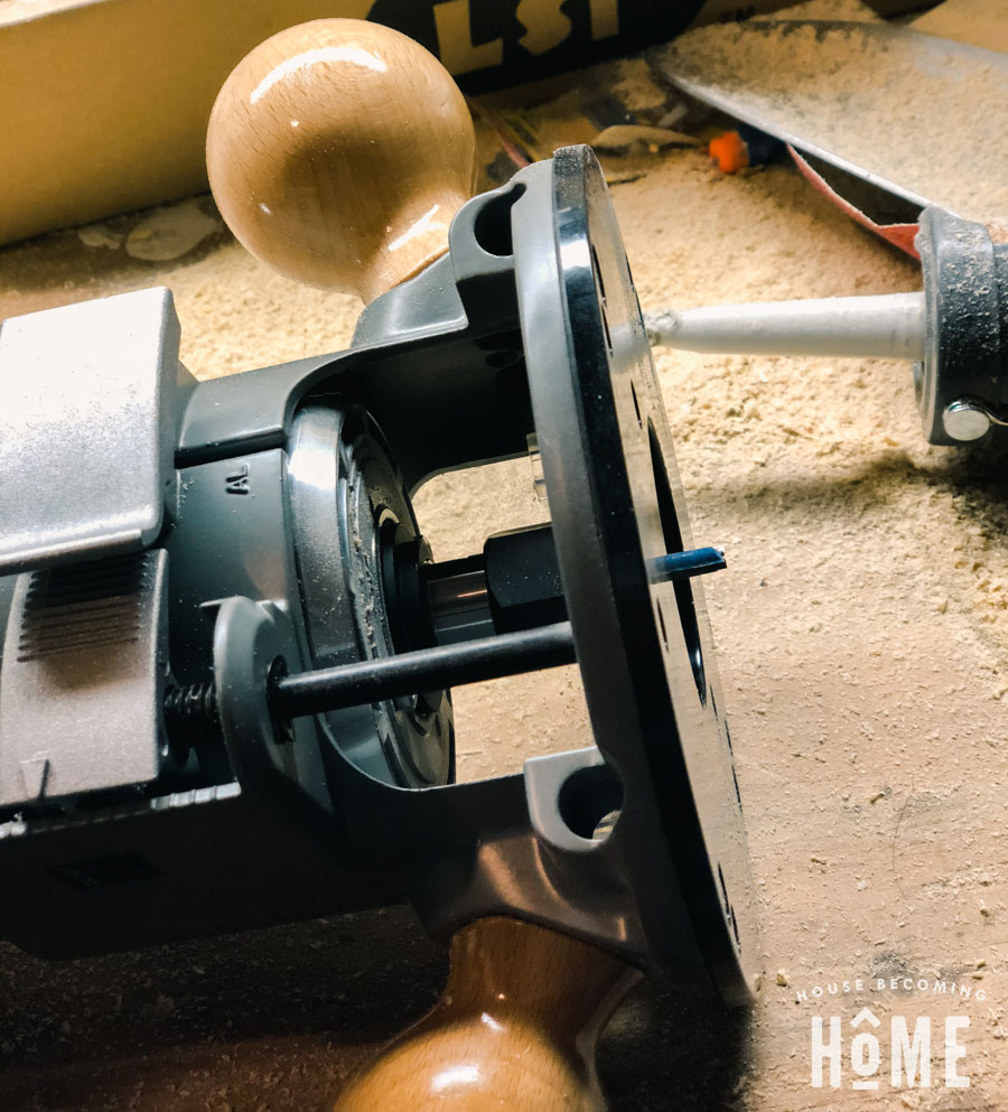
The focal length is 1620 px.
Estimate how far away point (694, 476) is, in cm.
35.3
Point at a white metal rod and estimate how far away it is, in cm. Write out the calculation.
Position in the image: (800, 327)
Endpoints: (647, 329), (923, 325)
Apparent size = √((923 - 647)² + (329 - 325)²) = 276 px
Actual size ≈ 5.8 cm
Distance = focal length × actual size / apparent size = 1620 × 5.8 / 276 = 34.0 cm
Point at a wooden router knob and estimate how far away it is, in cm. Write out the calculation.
Position in the image: (341, 153)
Endpoints: (285, 30), (399, 281)
Apparent size = √((399 - 285)² + (281 - 30)²) = 276 px
Actual size ≈ 5.2 cm
Distance = focal length × actual size / apparent size = 1620 × 5.2 / 276 = 30.5 cm
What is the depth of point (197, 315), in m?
0.406
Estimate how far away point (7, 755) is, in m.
0.230
